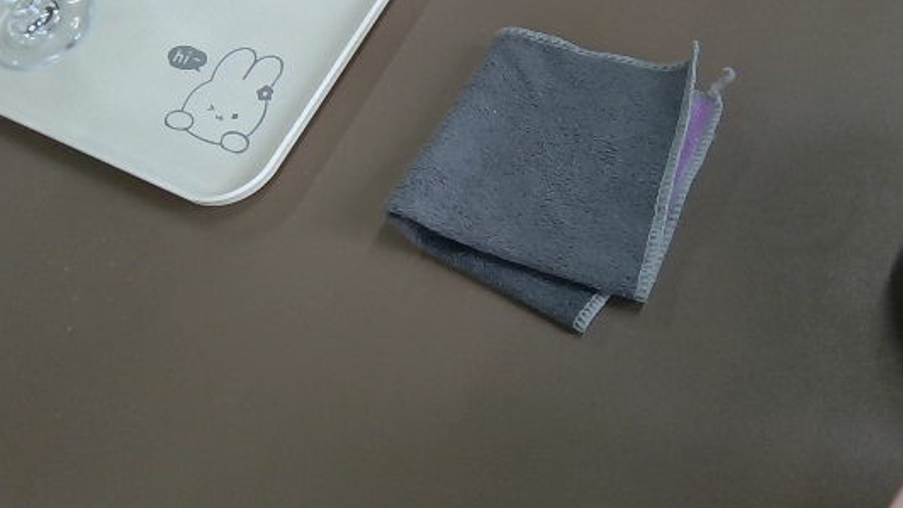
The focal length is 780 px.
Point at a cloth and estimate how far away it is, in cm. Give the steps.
Position in the image: (549, 187)
Opposite edges: (460, 95), (679, 210)
Apparent size = √((679 − 460)² + (210 − 95)²) = 247 px
Real size ≈ 12.1 cm
Distance from the camera = focal length × real size / apparent size = 780 × 12.1 / 247 = 38.2 cm
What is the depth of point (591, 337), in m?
0.339
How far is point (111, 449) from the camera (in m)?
0.363
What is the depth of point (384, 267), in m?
0.375
